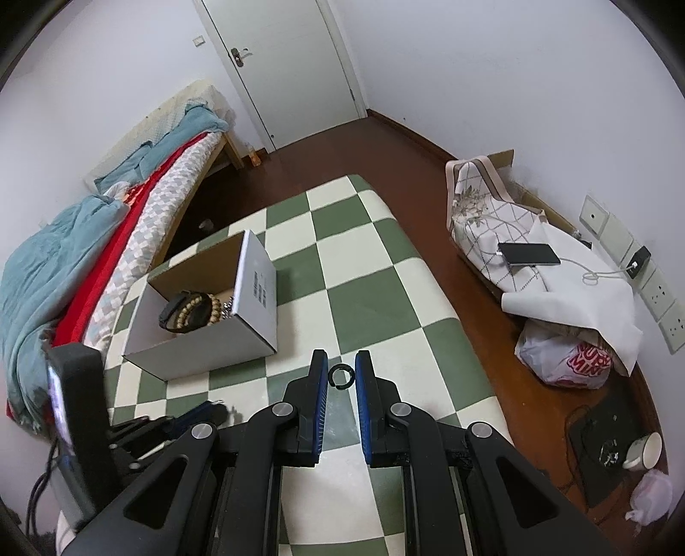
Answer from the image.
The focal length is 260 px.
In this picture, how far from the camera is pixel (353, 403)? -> About 201 millimetres from the camera.
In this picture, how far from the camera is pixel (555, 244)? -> About 493 millimetres from the camera.
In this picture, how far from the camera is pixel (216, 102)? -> About 1520 millimetres from the camera.
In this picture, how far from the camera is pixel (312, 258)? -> About 321 millimetres from the camera.
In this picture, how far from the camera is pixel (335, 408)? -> About 202 millimetres from the camera.
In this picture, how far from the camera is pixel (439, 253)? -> About 852 millimetres from the camera.
